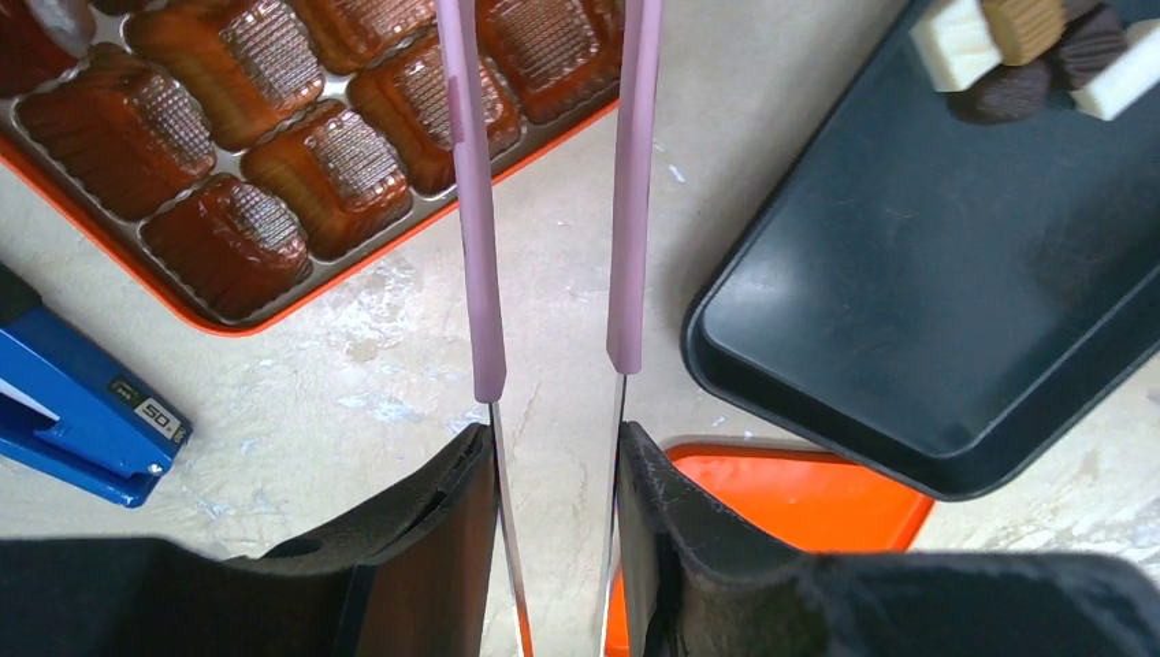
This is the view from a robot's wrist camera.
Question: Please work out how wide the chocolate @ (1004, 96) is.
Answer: Roughly 22 mm.

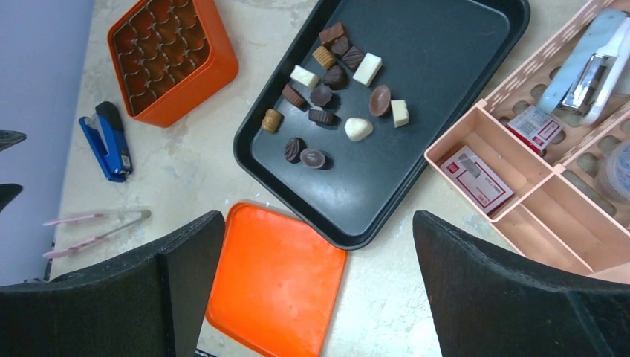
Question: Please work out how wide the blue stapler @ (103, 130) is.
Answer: Roughly 55 mm.

